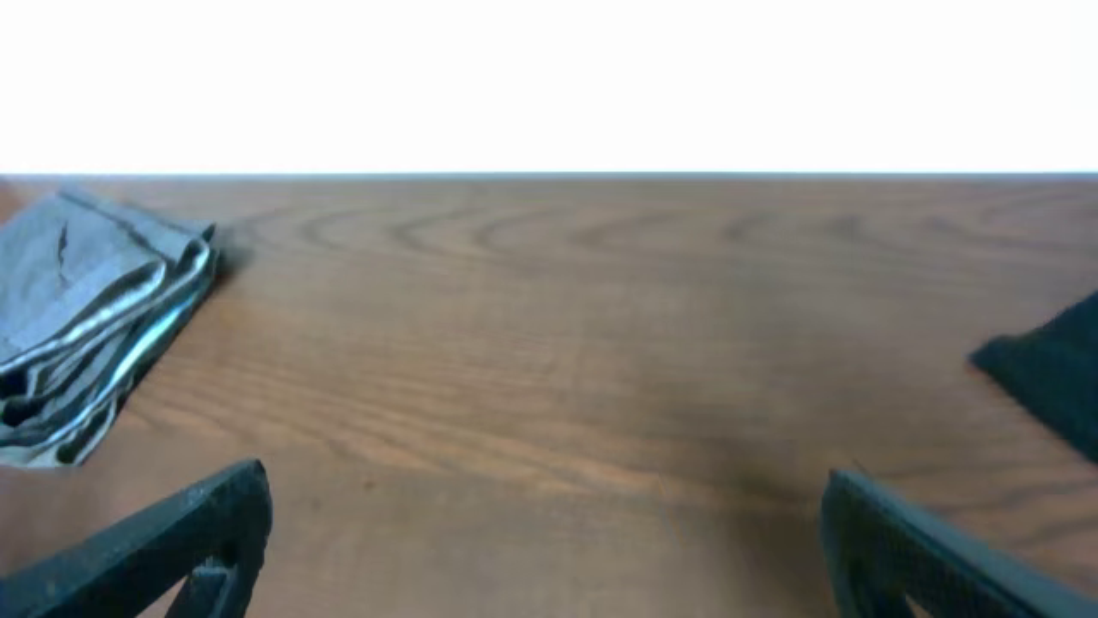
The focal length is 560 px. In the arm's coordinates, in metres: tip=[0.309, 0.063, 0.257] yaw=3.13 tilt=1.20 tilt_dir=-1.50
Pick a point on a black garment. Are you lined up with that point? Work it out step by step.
Black garment: pixel (1055, 371)
Where the gripper would land if it went straight down: below the image
Gap right in the image ≈ 0.288 m
Gap up in the image ≈ 0.180 m
Image right, in the arm's axes = (cos(yaw), sin(yaw)) = (cos(3.13), sin(3.13)) = (-1.000, 0.012)
Image up, in the arm's axes = (-sin(yaw), cos(yaw)) = (-0.012, -1.000)
Move = gap right × image right + gap up × image up = 0.288 × (-1.000, 0.012) + 0.180 × (-0.012, -1.000) = (-0.290, -0.177) m
Target = tip + move = (0.309, 0.063) + (-0.290, -0.177) = (0.019, -0.114) m
Distance to move = √((-0.290)² + (-0.177)²) = 0.340 m
Lined up (within 0.02 m)? 0.340 ≥ 0.02, so no
